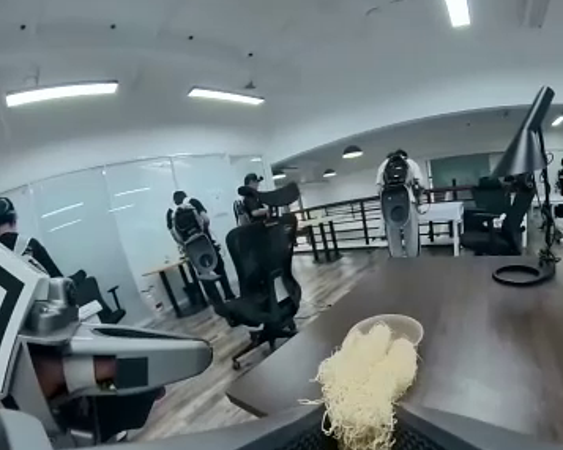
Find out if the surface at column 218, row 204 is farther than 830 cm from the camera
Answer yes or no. no
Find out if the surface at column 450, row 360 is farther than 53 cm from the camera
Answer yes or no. no
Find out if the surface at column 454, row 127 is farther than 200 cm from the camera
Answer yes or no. yes
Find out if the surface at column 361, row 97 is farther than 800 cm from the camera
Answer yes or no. no
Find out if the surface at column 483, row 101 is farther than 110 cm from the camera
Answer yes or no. yes
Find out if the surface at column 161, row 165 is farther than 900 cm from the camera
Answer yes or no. no
